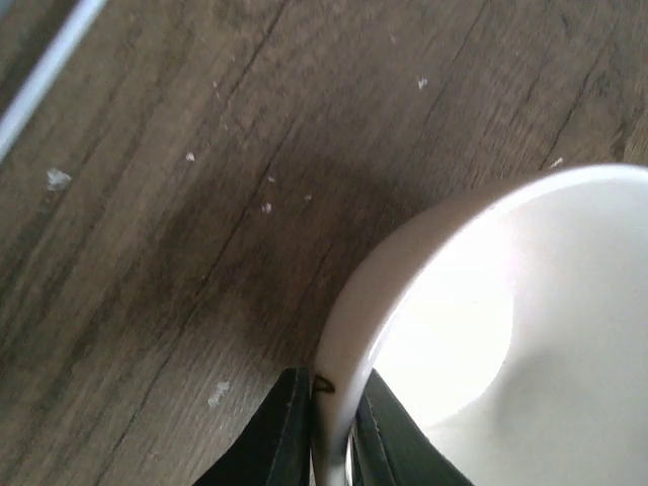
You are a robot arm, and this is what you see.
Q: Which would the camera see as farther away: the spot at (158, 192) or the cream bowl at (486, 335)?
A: cream bowl at (486, 335)
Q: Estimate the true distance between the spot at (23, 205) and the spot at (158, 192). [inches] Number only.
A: 1.3
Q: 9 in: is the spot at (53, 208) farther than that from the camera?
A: no
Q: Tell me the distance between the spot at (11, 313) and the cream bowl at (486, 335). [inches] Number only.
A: 5.6
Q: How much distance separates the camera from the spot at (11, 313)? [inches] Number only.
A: 4.1
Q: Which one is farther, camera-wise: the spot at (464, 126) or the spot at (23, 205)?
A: spot at (464, 126)
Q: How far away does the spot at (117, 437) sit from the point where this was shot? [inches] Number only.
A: 4.6
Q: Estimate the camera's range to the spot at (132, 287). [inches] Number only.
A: 4.5
